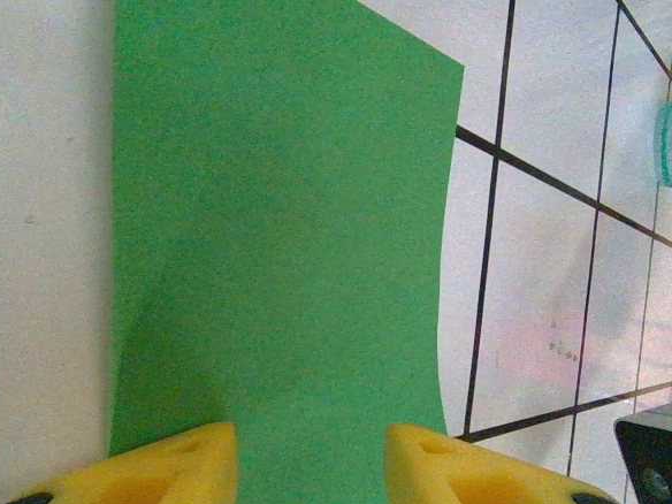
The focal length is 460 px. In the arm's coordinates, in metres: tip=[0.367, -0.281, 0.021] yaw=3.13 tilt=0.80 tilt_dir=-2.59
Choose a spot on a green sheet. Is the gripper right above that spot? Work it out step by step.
Green sheet: pixel (284, 129)
Spot straight below the gripper: (272, 427)
Gap right in the image ≈ 0.002 m
Gap up in the image ≈ 0.066 m
Image right, in the arm's axes = (cos(yaw), sin(yaw)) = (cos(3.13), sin(3.13)) = (-1.000, 0.012)
Image up, in the arm's axes = (-sin(yaw), cos(yaw)) = (-0.012, -1.000)
Move = gap right * image right + gap up * image up = 0.002 * (-1.000, 0.012) + 0.066 * (-0.012, -1.000) = (-0.003, -0.066) m
Target = tip + move = (0.367, -0.281) + (-0.003, -0.066) = (0.364, -0.347) m
Length of the move = sqrt((-0.003)^2 + (-0.066)^2) = 0.066 m
Lined up (within 0.02 m)? 0.066 >= 0.02, so no
